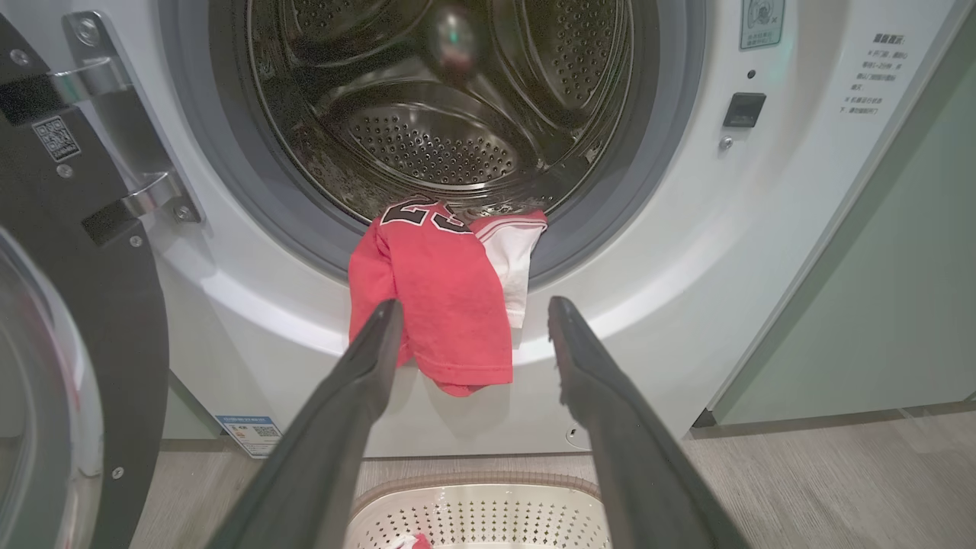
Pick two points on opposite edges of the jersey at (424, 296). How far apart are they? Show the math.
Actual size ≈ 13.1 cm
Endpoints: (351, 298), (502, 294)
Size in pixels = √((502 − 351)² + (298 − 294)²) = 151 px
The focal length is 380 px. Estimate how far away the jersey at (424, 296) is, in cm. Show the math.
Depth = focal length × actual size ÷ size in pixels = 380 × 13.1 ÷ 151 = 33.0 cm
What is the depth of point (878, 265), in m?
0.32
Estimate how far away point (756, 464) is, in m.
0.52
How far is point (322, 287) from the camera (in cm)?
34.2
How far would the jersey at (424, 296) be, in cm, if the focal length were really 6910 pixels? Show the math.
Depth = focal length × actual size ÷ size in pixels = 6910 × 13.1 ÷ 151 = 599.5 cm
